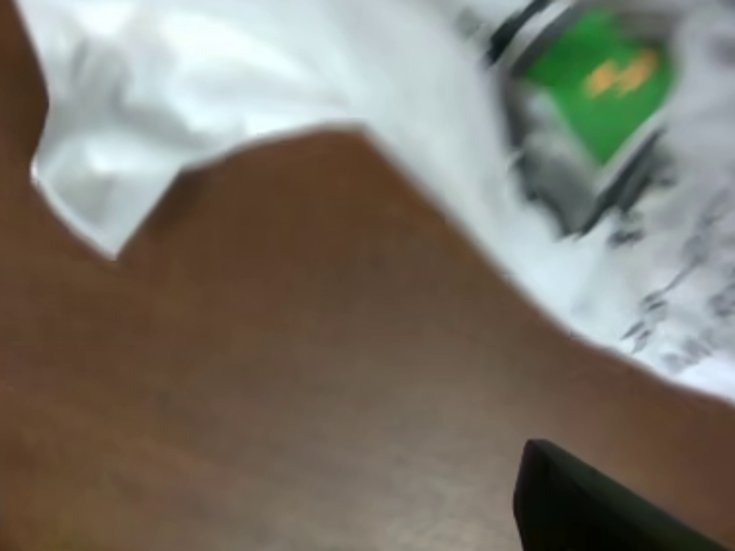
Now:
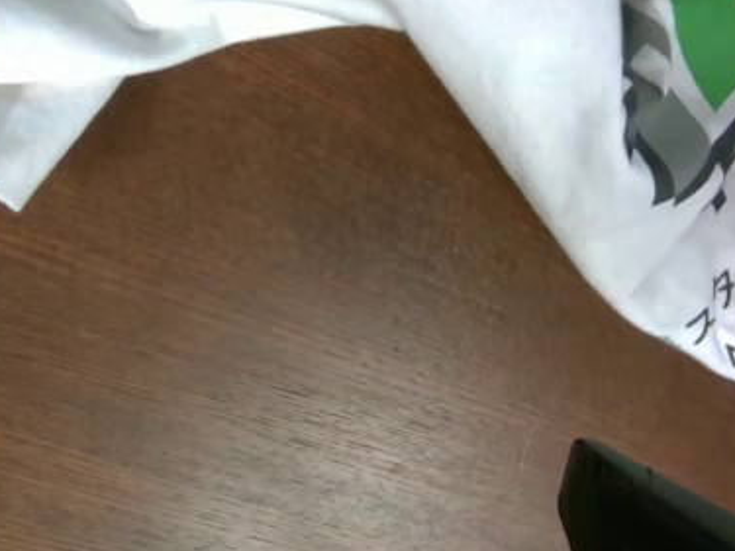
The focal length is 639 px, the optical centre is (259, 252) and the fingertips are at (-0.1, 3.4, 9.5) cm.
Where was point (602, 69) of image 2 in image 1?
[497, 146]
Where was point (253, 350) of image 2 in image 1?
[283, 359]
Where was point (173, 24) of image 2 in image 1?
[213, 129]
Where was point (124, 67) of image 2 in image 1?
[182, 159]
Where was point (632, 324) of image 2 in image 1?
[580, 335]
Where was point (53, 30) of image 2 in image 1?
[139, 140]
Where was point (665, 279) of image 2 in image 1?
[602, 300]
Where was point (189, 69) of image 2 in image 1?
[225, 162]
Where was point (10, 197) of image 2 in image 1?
[112, 246]
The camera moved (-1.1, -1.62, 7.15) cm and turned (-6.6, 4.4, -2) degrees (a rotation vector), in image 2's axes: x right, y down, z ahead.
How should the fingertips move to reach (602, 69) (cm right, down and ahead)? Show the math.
Same point in image 1: (497, 146)
Lens distortion: small
Without the rotation = (497, 146) rotated by (6.6, -4.4, 2) degrees = (453, 80)
Shift in x = 453 − 602 = -149 px
Pixels from centre = 453 − 259 = 194 px
Depth = (focal length × move right − pixels from centre × move ahead) / shift = (639 × (-1.1) − 194 × 7.15) / (-149) = (-702.9 − 1387.1) / (-149) = -2090 / (-149) = 14.0 cm
Right of the camera = (x − centre x) × depth / focal length = (602 − 259) × 14.0 / 639 = 7.5 cm
Down from the camera = (y − centre y) × depth / focal length = (69 − 252) × 14.0 / 639 = -4.0 cm
Offset = (right, down, depth) − fingertips = (7.5, -4.0, 14.0) − (-0.1, 3.4, 9.5) = (7.6, -7.4, 4.5) cm
Would closing now pinch that exact spot? no
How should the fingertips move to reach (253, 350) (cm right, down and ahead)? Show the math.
Same point in image 1: (283, 359)
Lens distortion: small
Without the rotation = (283, 359) rotated by (6.6, -4.4, 2) degrees = (231, 284)
Shift in y = 284 − 350 = -66 px
Pixels from centre = 284 − 252 = 32 px
Depth = (focal length × move down − pixels from centre × move ahead) / shift = (639 × (-1.62) − 32 × 7.15) / (-66) = (-1035.18 − 228.8) / (-66) = -1263.98 / (-66) = 19.2 cm
Right of the camera = (x − centre x) × depth / focal length = (253 − 259) × 19.2 / 639 = -0.2 cm
Down from the camera = (y − centre y) × depth / focal length = (350 − 252) × 19.2 / 639 = 2.9 cm
Offset = (right, down, depth) − fingertips = (-0.2, 2.9, 19.2) − (-0.1, 3.4, 9.5) = (-0.1, -0.5, 9.7) cm
Would closing now pinch that exact spot? no
